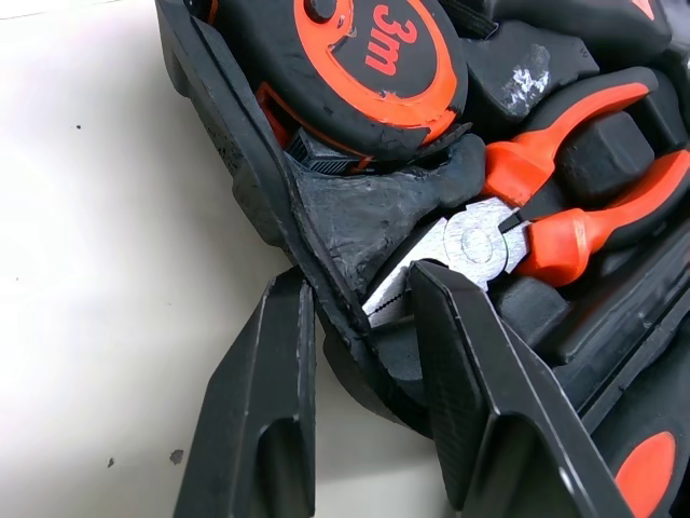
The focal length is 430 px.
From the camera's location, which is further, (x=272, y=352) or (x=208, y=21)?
(x=208, y=21)

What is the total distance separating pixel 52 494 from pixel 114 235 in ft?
0.179

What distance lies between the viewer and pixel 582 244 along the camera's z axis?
113 mm

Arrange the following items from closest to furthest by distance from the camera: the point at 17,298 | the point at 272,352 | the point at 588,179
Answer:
the point at 272,352, the point at 17,298, the point at 588,179

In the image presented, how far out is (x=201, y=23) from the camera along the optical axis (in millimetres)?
85

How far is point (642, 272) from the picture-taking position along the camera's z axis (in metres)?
0.115

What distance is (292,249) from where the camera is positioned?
8.5 centimetres

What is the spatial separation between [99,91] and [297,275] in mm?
76

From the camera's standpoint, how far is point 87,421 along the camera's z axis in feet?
0.287

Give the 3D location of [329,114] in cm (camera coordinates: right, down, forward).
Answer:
(-0.3, -3.0, 8.9)

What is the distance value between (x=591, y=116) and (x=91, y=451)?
0.156 metres

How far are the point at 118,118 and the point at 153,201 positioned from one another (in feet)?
0.084

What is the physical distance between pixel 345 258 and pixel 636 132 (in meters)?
0.109

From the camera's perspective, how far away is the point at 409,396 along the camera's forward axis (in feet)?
0.292

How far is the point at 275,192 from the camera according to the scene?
0.084 m

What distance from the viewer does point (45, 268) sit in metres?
0.094

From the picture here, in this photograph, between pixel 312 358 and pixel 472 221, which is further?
pixel 472 221

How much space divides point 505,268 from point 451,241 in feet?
0.059

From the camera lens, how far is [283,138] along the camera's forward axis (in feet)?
0.323

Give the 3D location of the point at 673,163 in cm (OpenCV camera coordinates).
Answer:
(10.1, -2.9, 12.9)

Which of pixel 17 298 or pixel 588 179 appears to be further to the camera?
pixel 588 179

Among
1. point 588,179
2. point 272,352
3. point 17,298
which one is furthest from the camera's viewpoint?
point 588,179

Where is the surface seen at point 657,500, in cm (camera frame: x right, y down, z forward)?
(7.4, 5.8, 10.0)
